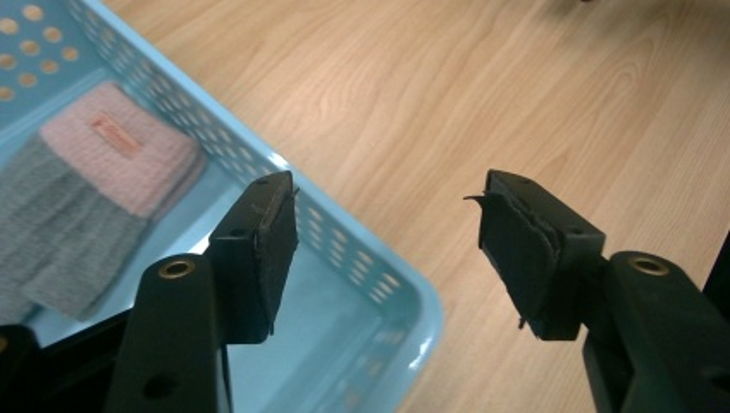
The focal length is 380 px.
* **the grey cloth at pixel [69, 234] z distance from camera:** 20.3 centimeters
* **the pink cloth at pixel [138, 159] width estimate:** 5.2 centimeters
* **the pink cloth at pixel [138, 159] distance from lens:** 21.3 centimeters
